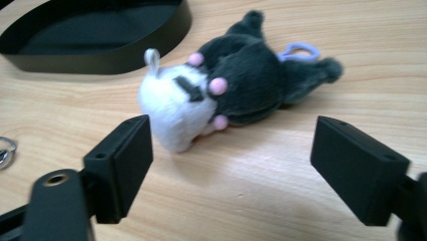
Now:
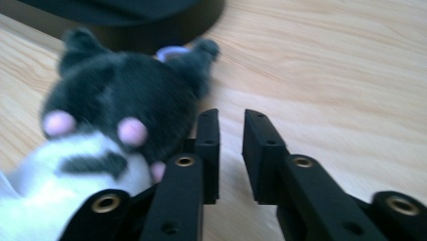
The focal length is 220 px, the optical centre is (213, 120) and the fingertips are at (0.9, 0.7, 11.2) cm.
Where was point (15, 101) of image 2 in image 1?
[68, 118]
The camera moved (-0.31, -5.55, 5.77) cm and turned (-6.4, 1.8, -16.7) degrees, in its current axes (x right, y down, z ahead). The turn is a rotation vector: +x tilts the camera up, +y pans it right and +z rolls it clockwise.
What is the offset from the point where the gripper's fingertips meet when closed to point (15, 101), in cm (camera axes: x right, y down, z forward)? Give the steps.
Same point in image 1: (68, 118)
Lens distortion: small
Corrected for the turn = (68, 118) rotated by (6.4, -1.8, 16.7) degrees = (66, 49)
Shift in y = 49 - 101 = -52 px
Pixels from centre = 49 - 120 = -71 px
Depth = (focal length * move down - pixels from centre * move ahead) / shift = (220 * (-5.55) - (-71) * 5.77) / (-52) = (-1221 - (-409.67)) / (-52) = -811.33 / (-52) = 15.6 cm
Right of the camera: about -14.2 cm
Down from the camera: about -1.3 cm
Offset = (right, down, depth) - fingertips = (-14.2, -1.3, 15.6) - (0.9, 0.7, 11.2) = (-15.1, -2.0, 4.4) cm
Would closing now pinch that exact spot? no
